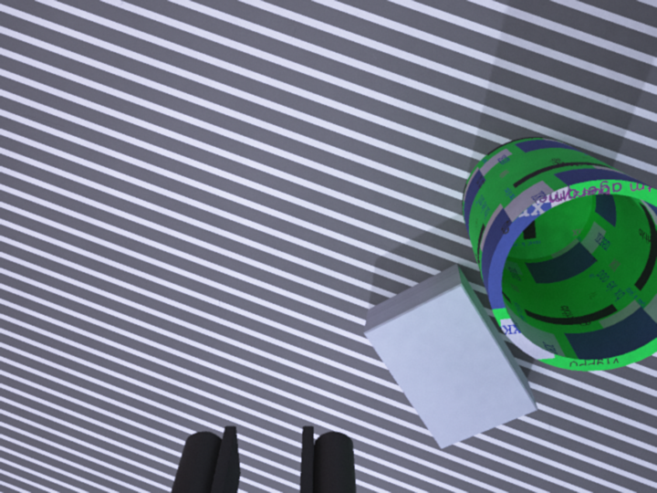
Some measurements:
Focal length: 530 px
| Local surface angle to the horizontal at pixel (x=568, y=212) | 0 deg |
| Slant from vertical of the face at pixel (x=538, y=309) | 0 deg |
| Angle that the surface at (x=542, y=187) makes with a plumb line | 0 deg |
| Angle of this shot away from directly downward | 21 deg |
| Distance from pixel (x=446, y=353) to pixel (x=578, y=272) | 73 mm |
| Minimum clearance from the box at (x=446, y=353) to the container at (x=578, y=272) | 14 mm |
